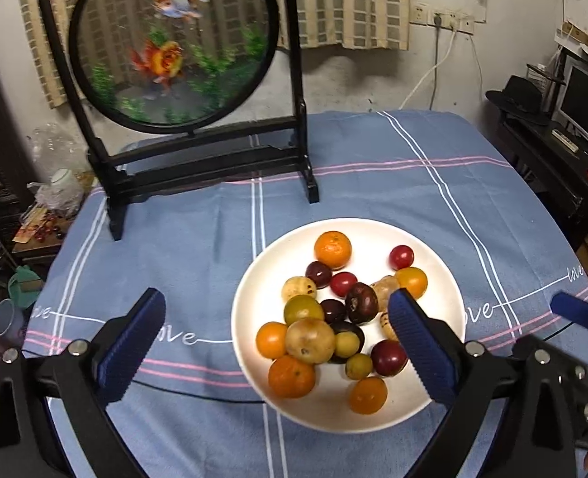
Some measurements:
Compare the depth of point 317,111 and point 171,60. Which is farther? point 317,111
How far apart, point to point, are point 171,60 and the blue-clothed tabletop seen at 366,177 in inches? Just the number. 13.7
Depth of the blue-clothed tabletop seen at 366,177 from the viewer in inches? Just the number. 17.4
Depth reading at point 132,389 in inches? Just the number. 9.6
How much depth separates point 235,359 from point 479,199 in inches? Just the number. 4.2
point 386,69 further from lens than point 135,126 Yes
